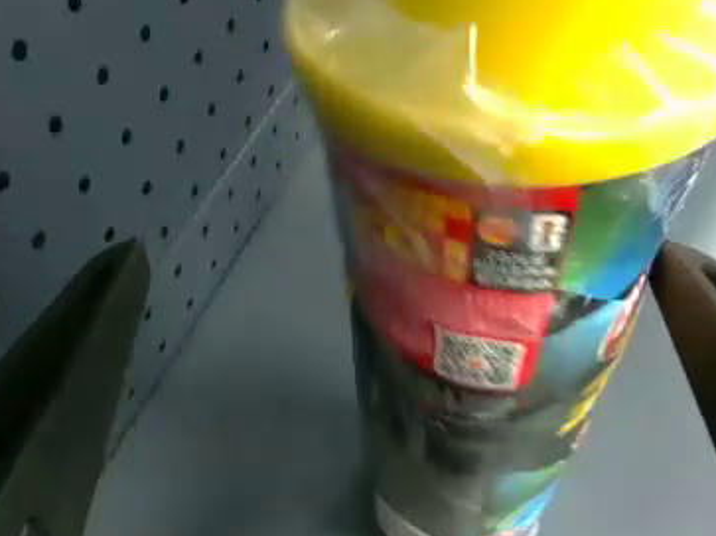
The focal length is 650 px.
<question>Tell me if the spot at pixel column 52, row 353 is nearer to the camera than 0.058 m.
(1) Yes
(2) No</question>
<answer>2</answer>
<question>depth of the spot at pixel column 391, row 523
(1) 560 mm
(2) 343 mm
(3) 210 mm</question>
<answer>3</answer>
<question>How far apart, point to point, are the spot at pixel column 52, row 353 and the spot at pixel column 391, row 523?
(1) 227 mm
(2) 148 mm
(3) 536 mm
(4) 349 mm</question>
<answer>2</answer>
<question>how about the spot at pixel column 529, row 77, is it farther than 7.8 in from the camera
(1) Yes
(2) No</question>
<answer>2</answer>
